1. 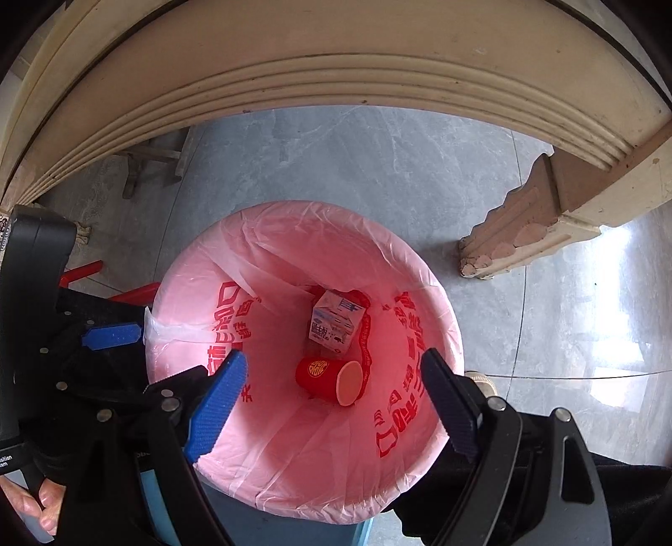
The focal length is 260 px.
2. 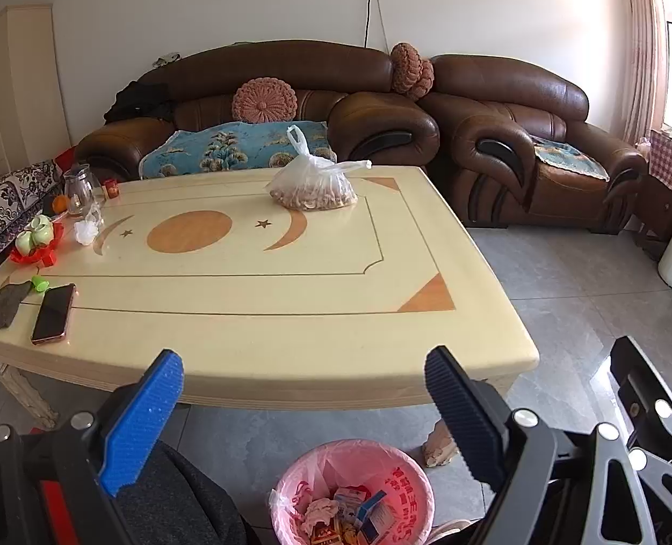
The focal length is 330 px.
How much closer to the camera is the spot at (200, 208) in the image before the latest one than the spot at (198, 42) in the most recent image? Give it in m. 1.167 m
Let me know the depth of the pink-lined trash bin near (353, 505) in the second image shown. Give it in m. about 0.574 m
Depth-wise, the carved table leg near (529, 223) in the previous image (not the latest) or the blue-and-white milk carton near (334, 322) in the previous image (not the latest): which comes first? the carved table leg
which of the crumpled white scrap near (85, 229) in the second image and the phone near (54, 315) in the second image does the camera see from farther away the crumpled white scrap
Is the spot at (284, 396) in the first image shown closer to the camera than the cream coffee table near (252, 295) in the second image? yes
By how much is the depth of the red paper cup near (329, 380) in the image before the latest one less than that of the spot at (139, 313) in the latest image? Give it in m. 0.148 m
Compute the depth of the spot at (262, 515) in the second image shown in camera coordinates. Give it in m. about 0.606 m
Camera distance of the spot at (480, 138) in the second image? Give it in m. about 1.327 m
